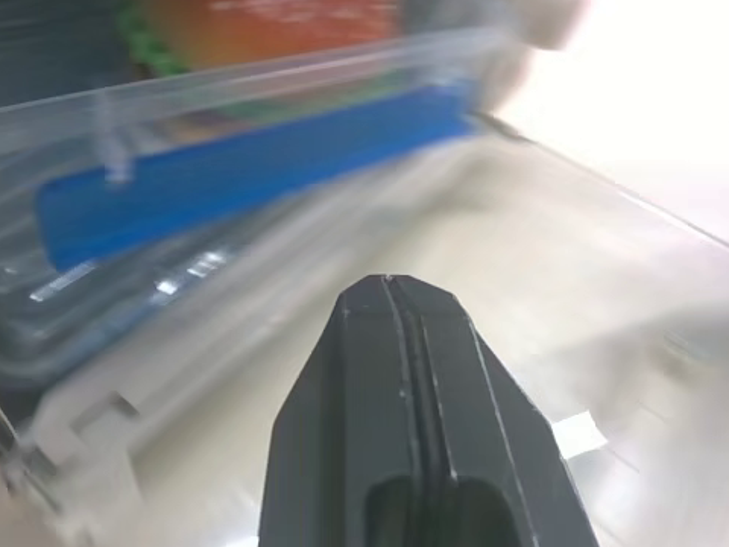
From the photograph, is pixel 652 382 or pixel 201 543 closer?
pixel 201 543

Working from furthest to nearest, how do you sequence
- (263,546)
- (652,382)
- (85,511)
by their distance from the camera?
(652,382), (85,511), (263,546)

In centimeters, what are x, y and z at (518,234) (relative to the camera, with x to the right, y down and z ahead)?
(6.8, -1.7, 26.8)

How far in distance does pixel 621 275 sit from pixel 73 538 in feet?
0.74

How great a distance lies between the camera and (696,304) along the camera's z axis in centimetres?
25.5

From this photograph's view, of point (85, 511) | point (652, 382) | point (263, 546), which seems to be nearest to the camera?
point (263, 546)

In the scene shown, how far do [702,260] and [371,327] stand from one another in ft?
0.83

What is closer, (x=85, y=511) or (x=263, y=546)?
(x=263, y=546)

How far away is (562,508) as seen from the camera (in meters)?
0.06

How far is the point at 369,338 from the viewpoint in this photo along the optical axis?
0.07 meters

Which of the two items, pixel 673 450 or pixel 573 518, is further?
pixel 673 450

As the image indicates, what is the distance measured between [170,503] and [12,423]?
0.04m

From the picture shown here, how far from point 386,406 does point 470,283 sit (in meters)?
0.18

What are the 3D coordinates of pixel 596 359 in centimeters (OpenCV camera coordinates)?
(8.6, 3.2, 22.7)

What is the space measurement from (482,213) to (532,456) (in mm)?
218

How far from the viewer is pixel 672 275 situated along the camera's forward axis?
0.873 ft

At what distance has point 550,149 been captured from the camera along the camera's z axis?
0.32 m

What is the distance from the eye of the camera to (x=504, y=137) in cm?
31.8

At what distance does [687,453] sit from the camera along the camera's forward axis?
0.671ft

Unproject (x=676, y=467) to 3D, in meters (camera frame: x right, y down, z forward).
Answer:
(0.103, 0.064, 0.200)

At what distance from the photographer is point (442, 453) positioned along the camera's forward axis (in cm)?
6.1

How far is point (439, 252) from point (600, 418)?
0.285 ft

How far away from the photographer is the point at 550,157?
0.32 metres
